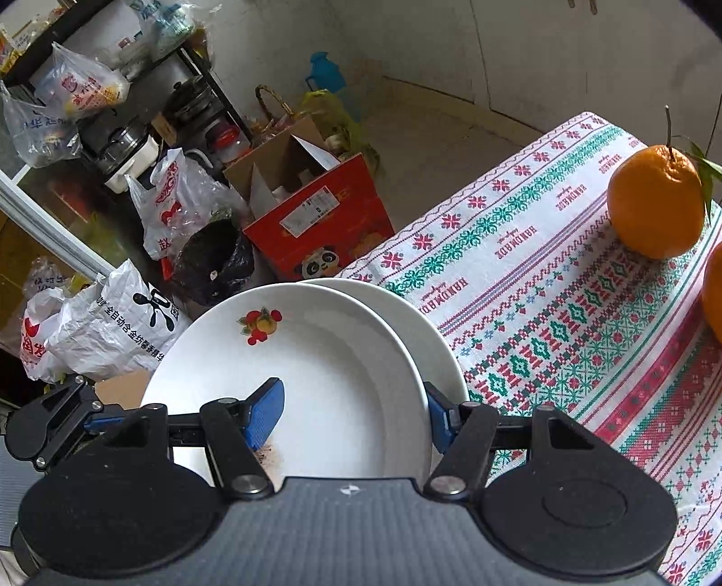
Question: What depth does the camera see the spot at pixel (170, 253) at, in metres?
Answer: 1.062 metres.

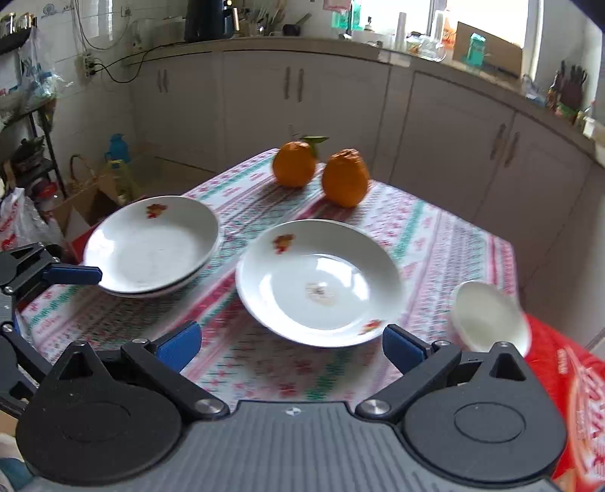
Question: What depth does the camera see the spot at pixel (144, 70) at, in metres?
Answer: 1.220 metres.

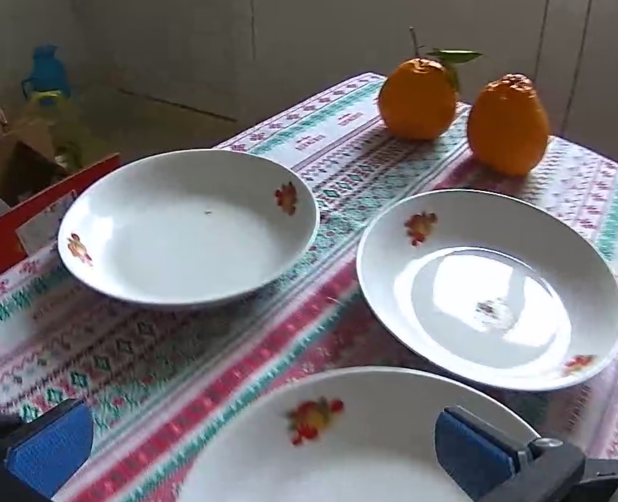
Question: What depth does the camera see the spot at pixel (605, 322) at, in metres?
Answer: 0.303 metres.

